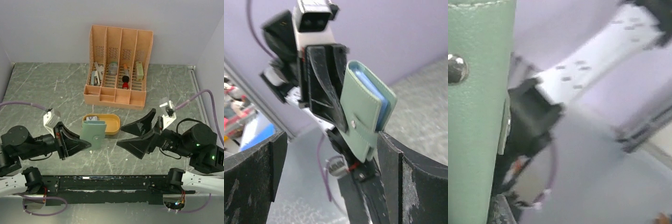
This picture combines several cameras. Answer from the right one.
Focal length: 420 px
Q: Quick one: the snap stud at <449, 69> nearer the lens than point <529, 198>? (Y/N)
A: Y.
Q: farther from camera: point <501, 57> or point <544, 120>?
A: Point <544, 120>.
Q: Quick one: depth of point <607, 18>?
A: Approximately 788 mm.
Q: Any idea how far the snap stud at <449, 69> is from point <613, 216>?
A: Approximately 677 mm.
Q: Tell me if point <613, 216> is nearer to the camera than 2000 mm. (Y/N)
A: Y.
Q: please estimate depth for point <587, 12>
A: Approximately 783 mm.
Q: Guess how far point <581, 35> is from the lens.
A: Approximately 814 mm.
